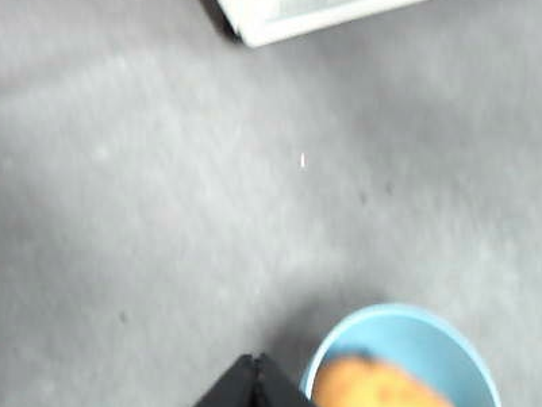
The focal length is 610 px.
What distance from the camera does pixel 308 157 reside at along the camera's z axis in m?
0.443

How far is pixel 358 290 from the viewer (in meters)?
0.413

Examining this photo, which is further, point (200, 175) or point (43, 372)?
point (200, 175)

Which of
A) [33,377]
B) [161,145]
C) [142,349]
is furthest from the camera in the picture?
[161,145]

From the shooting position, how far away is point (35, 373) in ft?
1.062

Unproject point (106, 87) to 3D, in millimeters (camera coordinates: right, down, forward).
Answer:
(-109, -77, 411)

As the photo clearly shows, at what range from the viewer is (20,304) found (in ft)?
1.102

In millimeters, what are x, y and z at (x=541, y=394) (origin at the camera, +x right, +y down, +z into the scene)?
(188, 133, 427)

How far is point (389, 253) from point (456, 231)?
0.062 metres

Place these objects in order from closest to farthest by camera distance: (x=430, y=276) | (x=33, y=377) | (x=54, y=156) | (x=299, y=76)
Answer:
(x=33, y=377) → (x=54, y=156) → (x=430, y=276) → (x=299, y=76)

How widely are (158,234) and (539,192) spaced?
0.314 meters

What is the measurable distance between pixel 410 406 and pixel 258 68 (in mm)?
260

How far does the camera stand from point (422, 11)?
0.544m

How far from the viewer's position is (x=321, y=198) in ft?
1.419

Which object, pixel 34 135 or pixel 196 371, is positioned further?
pixel 34 135

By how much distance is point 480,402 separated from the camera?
352 millimetres

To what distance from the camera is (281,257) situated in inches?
15.86

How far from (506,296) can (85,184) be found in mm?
306

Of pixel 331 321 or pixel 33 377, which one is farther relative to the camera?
pixel 331 321

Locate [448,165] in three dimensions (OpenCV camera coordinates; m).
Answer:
(0.137, -0.029, 0.485)

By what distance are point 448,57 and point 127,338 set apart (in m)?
0.357

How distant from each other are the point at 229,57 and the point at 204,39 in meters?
0.022

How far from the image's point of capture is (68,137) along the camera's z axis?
0.388 m
